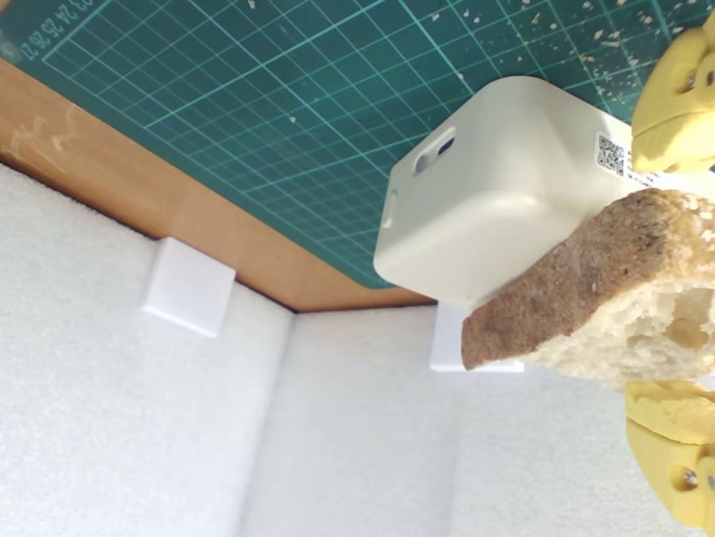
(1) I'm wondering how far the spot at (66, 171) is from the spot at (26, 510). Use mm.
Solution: 237 mm
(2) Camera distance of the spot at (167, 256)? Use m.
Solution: 0.462 m
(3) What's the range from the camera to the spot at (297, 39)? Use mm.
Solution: 233 mm
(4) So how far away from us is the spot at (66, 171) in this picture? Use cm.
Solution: 39.2 cm
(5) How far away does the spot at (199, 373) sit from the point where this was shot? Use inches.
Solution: 19.0 in
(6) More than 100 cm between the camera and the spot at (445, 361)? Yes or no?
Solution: No
